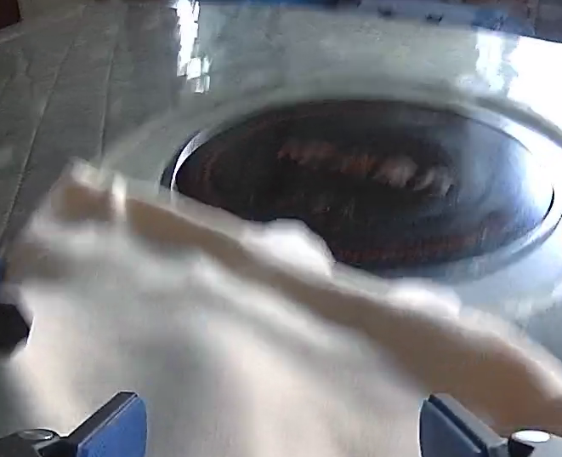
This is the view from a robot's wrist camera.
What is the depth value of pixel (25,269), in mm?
around 251 mm
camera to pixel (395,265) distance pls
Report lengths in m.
around 0.290 m
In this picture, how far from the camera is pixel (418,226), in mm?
around 319 mm
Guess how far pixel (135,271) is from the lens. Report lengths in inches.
around 9.7 in
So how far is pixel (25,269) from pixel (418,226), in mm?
around 191 mm
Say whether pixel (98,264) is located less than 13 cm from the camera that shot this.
no
